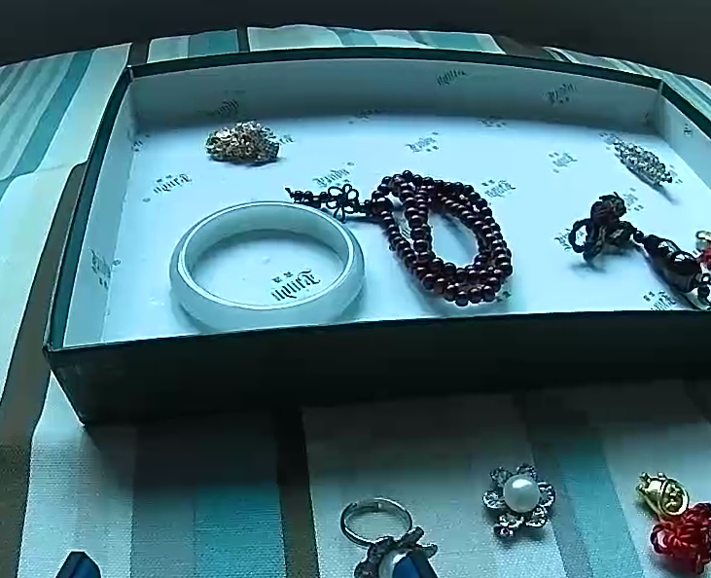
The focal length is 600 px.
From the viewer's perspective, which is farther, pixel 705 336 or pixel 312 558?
pixel 705 336

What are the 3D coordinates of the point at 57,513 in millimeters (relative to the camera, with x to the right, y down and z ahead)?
(-82, 60, 142)

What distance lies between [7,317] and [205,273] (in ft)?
0.257

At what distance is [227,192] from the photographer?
25.9 centimetres

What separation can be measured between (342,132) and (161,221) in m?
0.112

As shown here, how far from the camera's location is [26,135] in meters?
0.346

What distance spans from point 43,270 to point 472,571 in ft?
0.634

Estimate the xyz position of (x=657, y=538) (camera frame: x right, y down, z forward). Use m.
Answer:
(0.090, 0.065, 0.146)

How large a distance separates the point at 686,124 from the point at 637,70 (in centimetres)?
23.5

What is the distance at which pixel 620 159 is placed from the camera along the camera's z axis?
1.052 feet

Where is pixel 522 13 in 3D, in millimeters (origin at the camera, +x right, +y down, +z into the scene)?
(237, -382, 736)

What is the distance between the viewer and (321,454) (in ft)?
0.538

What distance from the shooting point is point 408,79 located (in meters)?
0.326

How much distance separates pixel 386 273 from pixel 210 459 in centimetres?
9.8

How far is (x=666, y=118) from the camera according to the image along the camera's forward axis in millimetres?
346

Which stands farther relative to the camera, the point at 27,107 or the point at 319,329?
the point at 27,107

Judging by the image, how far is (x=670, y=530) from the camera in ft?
0.483

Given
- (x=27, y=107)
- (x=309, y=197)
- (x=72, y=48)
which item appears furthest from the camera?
(x=72, y=48)

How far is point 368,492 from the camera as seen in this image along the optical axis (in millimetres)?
156

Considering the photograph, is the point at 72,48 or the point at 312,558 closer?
the point at 312,558

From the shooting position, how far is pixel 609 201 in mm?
259

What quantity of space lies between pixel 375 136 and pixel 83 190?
0.513 feet

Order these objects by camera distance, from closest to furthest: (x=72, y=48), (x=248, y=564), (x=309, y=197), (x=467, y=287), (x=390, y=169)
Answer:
1. (x=248, y=564)
2. (x=467, y=287)
3. (x=309, y=197)
4. (x=390, y=169)
5. (x=72, y=48)
